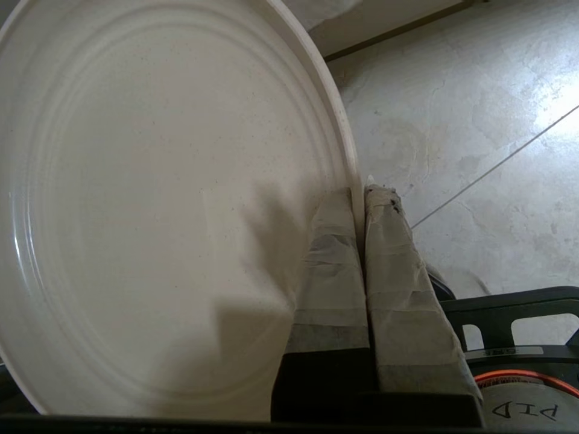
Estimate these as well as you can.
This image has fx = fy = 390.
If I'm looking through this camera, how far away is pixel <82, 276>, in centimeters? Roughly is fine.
around 21 centimeters
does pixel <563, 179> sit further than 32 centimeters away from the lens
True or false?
true
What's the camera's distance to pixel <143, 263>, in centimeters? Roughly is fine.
around 20 centimeters
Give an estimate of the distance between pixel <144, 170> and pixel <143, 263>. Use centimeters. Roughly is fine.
around 5 centimeters
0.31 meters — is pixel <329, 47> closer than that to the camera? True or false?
false
